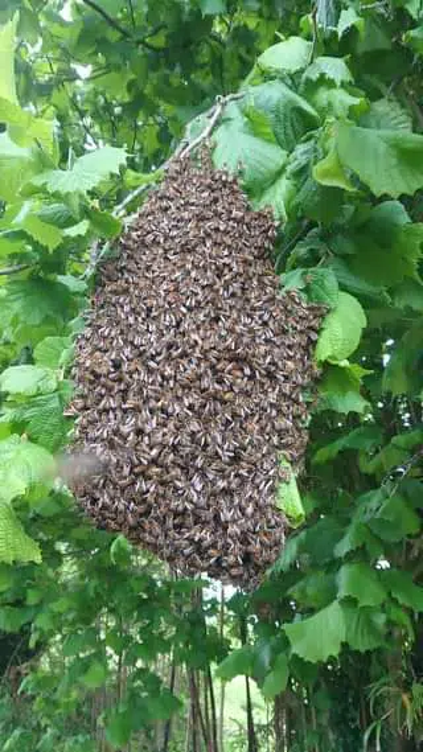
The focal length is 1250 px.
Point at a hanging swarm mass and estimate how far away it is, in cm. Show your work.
Position in the image: (196, 379)
Endpoints: (192, 161), (192, 574)
Apparent size = 574 - 161 = 413 px
Real size ~ 38.7 cm
Depth = focal length * real size / apparent size = 1250 * 38.7 / 413 = 117.1 cm
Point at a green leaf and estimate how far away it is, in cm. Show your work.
Position in the image: (83, 172)
Endpoints: (35, 184), (124, 156)
Apparent size = sqrt((124 - 35)**2 + (184 - 156)**2) = 93 px
Real size ~ 9.1 cm
Depth = focal length * real size / apparent size = 1250 * 9.1 / 93 = 122.3 cm
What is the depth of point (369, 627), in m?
1.70
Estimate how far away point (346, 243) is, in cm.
129.9
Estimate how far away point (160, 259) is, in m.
1.22
